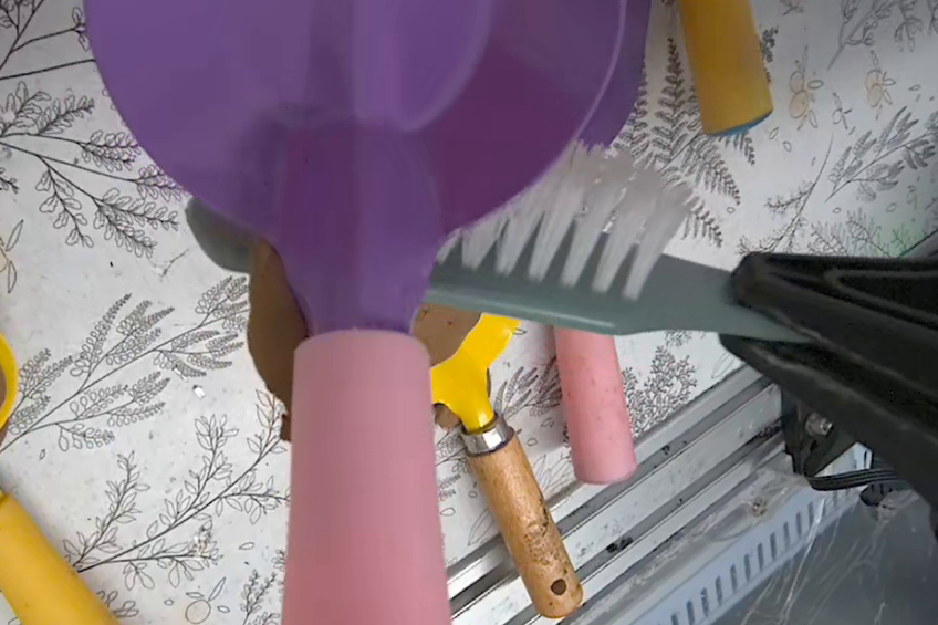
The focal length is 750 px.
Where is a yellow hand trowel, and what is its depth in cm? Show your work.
Pixel: (499, 465)
Edges: (468, 332), (536, 610)
Span in pixels = √((536 − 468)² + (610 − 332)²) = 286 px
Actual span ≈ 11.7 cm
Depth = focal length × actual span / span in pixels = 750 × 11.7 / 286 = 30.7 cm
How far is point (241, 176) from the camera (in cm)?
9.8
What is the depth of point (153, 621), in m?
0.265
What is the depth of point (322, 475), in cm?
8.5
